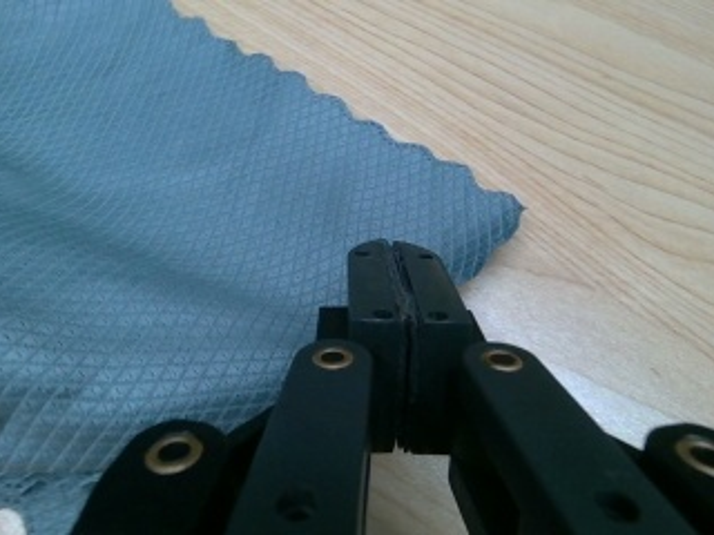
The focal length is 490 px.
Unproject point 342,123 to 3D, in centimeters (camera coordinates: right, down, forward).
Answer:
(-0.4, -3.6, 12.3)

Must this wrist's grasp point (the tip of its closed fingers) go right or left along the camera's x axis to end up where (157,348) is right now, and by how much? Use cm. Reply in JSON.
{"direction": "left", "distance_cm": 4.3}

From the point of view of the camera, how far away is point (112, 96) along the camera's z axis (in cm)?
12.9

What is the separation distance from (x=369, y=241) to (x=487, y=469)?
0.050m

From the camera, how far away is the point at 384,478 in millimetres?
98

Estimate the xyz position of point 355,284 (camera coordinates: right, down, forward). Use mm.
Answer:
(0, 3, 85)

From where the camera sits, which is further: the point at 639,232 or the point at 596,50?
the point at 596,50

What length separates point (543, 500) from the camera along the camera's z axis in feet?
0.159

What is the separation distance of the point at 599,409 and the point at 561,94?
95 mm

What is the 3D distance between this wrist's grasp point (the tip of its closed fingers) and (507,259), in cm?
3.1

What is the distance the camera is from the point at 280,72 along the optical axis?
0.450 feet

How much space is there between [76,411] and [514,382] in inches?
2.72

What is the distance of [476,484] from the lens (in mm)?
69

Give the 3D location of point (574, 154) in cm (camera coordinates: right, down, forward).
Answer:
(6.2, -3.2, 13.8)

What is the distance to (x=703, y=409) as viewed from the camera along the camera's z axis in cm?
10.8

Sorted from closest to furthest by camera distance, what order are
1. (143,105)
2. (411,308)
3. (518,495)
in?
(518,495) → (411,308) → (143,105)

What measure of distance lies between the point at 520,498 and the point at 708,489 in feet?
0.065

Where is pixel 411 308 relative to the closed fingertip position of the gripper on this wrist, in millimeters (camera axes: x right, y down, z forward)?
(2, 0, -31)

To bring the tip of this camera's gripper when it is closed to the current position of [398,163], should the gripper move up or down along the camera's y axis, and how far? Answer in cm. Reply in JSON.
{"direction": "up", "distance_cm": 3.1}

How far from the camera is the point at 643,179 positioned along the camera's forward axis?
0.136 meters

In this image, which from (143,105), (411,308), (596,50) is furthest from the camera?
(596,50)

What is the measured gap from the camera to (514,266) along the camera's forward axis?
0.120 metres

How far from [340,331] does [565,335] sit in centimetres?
6.0

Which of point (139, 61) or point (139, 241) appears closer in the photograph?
point (139, 241)

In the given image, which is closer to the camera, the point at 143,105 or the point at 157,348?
the point at 157,348

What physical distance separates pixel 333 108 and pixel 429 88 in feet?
0.123

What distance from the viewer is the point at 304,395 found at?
2.44 inches
